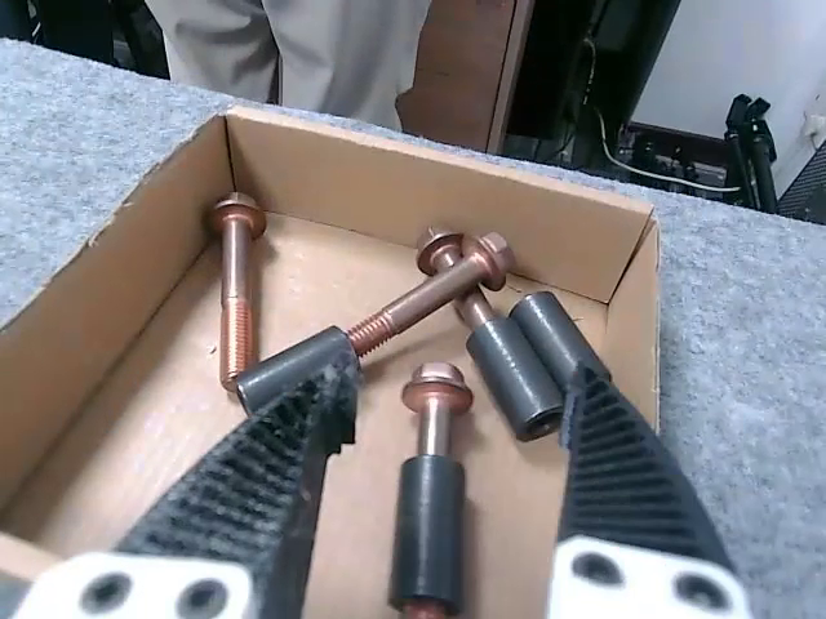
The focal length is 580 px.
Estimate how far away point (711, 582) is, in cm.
8.3
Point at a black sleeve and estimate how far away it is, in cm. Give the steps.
Position in the image: (430, 503)
Edges: (396, 530), (462, 535)
Size in the image = sqrt((462 - 396)^2 + (535 - 530)^2) = 66 px
True size: about 1.7 cm
Depth = focal length * true size / size in the image = 580 * 1.7 / 66 = 14.9 cm
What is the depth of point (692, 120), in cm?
135.9
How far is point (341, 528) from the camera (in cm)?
15.6
